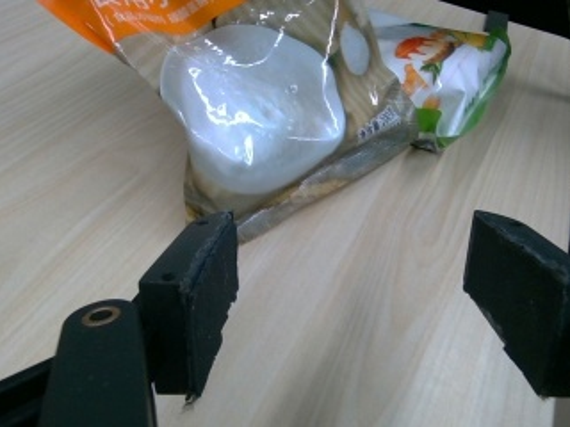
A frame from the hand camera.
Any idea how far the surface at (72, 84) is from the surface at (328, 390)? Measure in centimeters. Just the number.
25.5
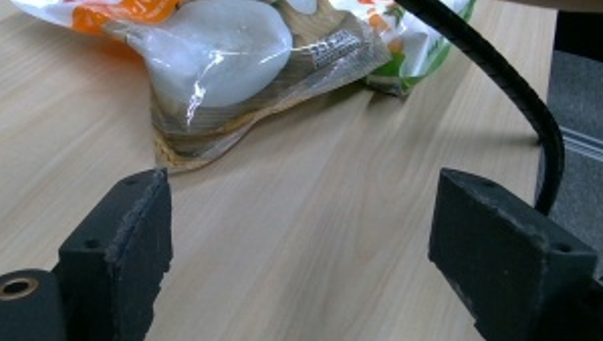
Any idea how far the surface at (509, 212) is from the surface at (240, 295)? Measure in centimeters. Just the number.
12.7
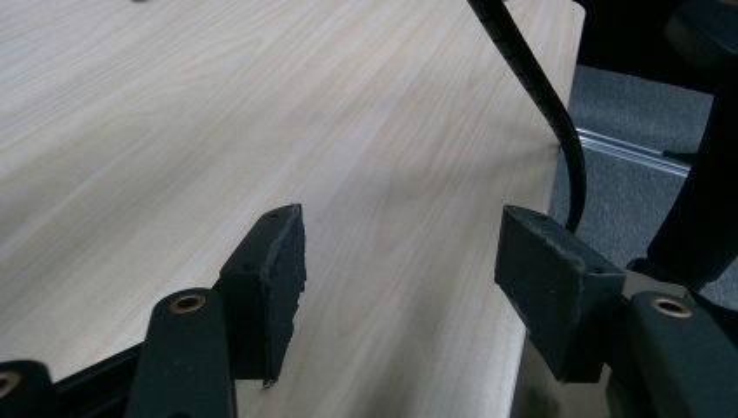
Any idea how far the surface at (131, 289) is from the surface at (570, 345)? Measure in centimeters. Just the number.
16.9
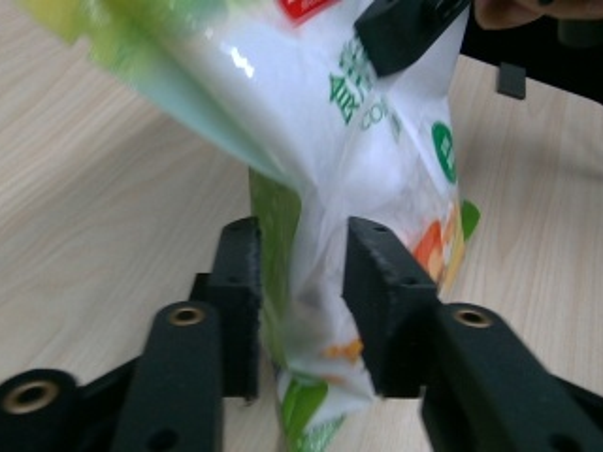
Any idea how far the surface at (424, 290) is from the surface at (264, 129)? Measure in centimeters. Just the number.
5.5
